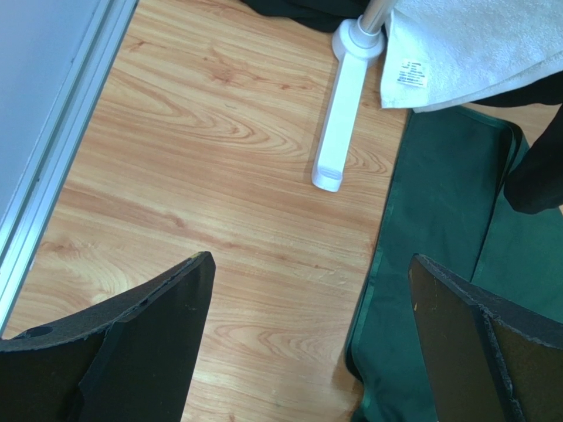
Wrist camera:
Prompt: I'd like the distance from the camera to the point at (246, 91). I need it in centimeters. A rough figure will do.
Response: 43 centimeters.

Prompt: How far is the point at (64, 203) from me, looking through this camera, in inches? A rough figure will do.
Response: 15 inches.

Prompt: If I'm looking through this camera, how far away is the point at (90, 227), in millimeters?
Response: 381 millimeters.

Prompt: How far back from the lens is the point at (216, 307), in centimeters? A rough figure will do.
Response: 38 centimeters.

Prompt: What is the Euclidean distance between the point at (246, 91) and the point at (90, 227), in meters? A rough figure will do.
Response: 0.21 meters.

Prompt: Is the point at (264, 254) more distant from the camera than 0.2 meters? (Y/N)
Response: Y.

